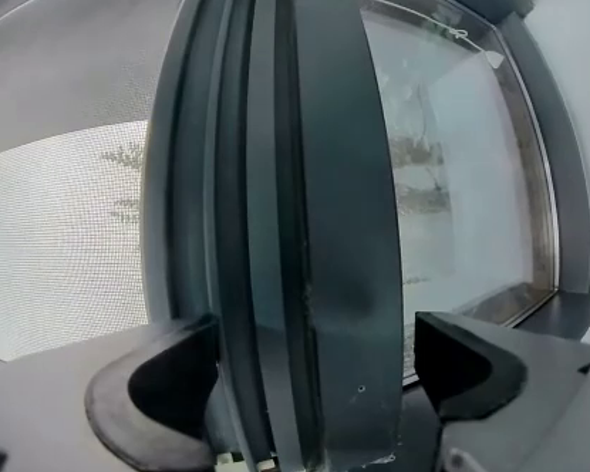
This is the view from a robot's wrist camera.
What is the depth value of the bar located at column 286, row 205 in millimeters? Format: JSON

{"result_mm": 88}

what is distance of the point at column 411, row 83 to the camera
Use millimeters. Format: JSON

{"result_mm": 264}

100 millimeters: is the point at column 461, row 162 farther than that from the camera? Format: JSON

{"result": true}

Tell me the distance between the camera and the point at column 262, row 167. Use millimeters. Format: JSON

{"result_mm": 88}

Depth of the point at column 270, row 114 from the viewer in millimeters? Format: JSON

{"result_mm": 89}

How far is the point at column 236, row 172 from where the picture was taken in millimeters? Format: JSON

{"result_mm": 90}

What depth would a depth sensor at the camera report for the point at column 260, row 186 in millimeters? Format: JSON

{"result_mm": 88}

